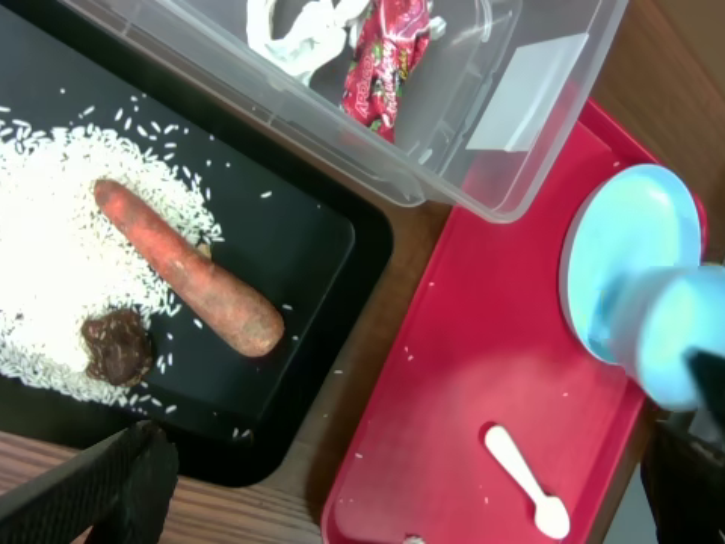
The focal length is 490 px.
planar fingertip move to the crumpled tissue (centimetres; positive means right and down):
(-5.8, -7.6)
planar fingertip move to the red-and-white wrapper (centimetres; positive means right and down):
(-1.4, -5.4)
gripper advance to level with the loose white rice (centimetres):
16.3
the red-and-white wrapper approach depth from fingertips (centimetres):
24.4
